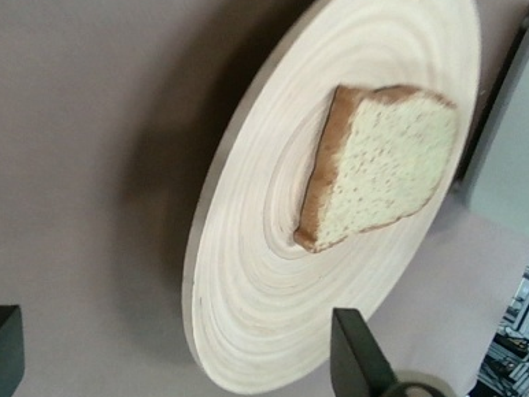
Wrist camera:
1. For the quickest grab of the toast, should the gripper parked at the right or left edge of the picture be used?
Right.
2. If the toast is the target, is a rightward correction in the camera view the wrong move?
No.
